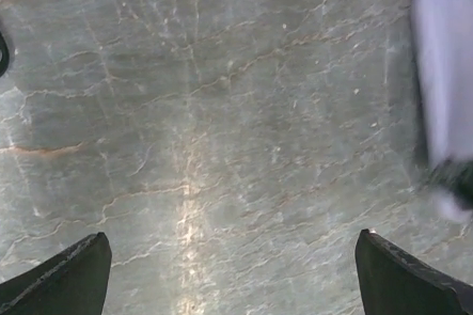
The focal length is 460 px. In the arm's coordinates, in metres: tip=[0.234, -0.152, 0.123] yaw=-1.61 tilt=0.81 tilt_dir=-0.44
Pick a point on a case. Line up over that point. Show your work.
Case: pixel (469, 69)
Going straight down, the gripper lands at: (156, 191)
Offset right in the picture ~ 0.221 m
Offset up in the picture ~ 0.074 m
Picture right, in the arm's axes = (cos(yaw), sin(yaw)) = (cos(-1.61), sin(-1.61)) = (-0.039, -0.999)
Picture up, in the arm's axes = (-sin(yaw), cos(yaw)) = (0.999, -0.039)
Move = offset right * picture right + offset up * picture up = 0.221 * (-0.039, -0.999) + 0.074 * (0.999, -0.039) = (0.065, -0.224) m
Goal = tip + move = (0.234, -0.152) + (0.065, -0.224) = (0.299, -0.376) m
Distance to move = sqrt(0.065**2 + (-0.224)**2) = 0.233 m
Lined up to begin with (within 0.02 m)? 0.233 >= 0.02, so no
